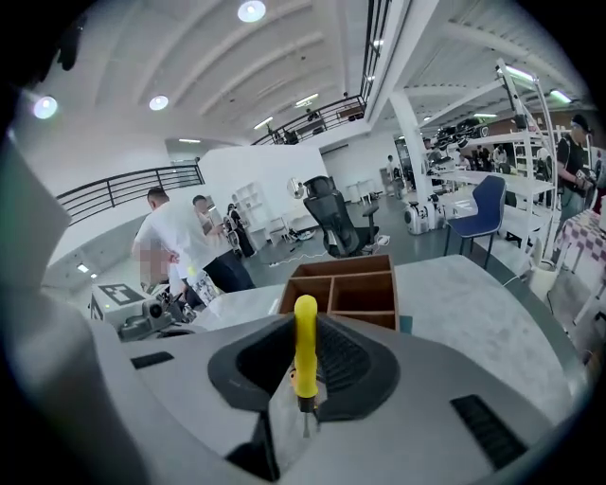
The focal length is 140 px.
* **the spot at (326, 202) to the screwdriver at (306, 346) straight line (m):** 1.23
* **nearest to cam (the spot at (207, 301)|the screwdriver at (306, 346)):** screwdriver at (306, 346)
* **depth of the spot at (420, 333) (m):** 0.23
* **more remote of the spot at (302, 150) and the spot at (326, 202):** spot at (302, 150)
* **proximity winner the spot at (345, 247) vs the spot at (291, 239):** spot at (345, 247)
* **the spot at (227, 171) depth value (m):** 3.76
